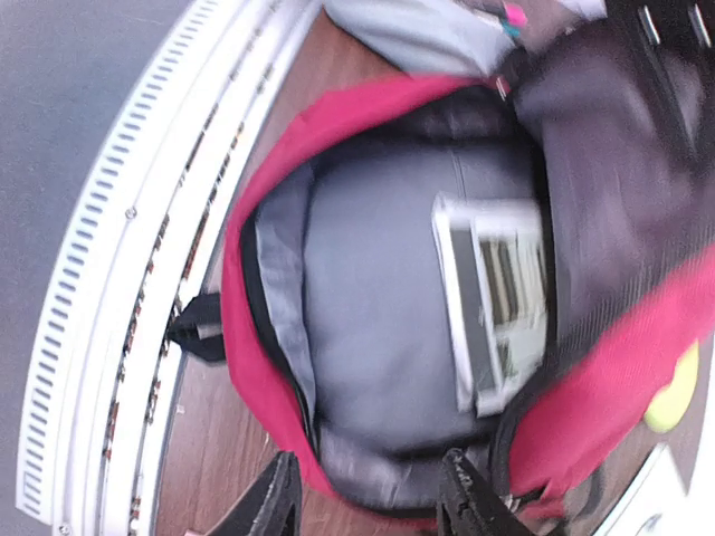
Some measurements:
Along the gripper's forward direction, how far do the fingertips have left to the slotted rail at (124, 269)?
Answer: 6.5 inches
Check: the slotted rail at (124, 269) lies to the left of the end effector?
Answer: Yes
